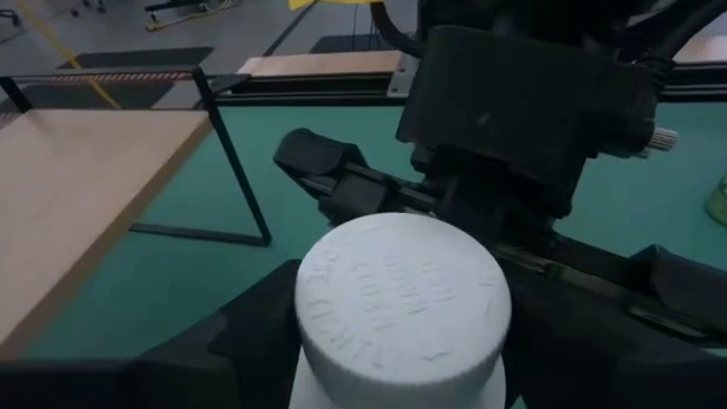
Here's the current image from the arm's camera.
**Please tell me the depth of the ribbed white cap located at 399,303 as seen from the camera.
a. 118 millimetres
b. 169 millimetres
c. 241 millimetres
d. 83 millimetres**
d

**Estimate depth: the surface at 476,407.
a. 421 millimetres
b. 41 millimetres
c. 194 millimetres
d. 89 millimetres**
d

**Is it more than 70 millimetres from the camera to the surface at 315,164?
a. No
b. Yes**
b

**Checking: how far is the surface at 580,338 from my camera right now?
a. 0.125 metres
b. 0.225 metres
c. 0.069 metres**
c

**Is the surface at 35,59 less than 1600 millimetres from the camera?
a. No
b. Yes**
a

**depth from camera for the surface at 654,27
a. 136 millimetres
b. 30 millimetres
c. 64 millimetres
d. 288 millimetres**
a

